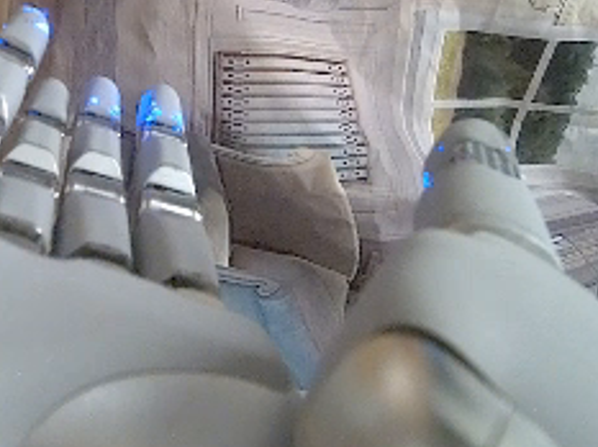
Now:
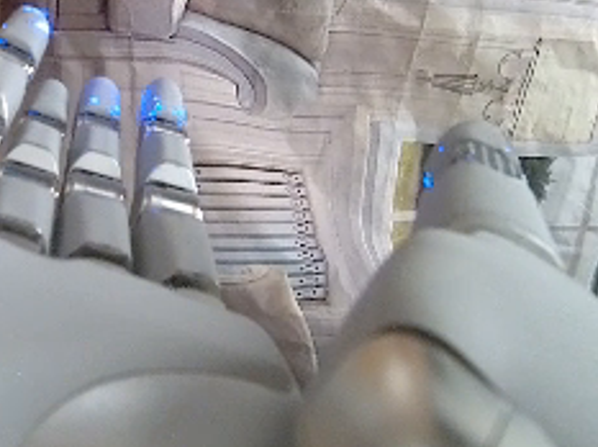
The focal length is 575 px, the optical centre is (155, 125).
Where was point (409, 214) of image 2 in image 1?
[451, 104]
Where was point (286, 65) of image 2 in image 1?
out of view
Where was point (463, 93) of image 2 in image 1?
out of view
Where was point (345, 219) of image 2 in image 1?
[387, 107]
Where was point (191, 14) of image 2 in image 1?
out of view
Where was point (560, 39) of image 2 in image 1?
out of view
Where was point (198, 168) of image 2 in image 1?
[248, 57]
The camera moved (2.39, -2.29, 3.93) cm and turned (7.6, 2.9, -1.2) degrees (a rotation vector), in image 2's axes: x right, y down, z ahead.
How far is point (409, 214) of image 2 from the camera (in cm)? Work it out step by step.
Same point in image 1: (451, 104)
Lens distortion: small, but non-square pixels can throw off triangulation
Estimated depth: about 68.6 cm
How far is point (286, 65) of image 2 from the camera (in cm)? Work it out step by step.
Same point in image 1: out of view, so can't triangulate
Estimated depth: about 64.1 cm
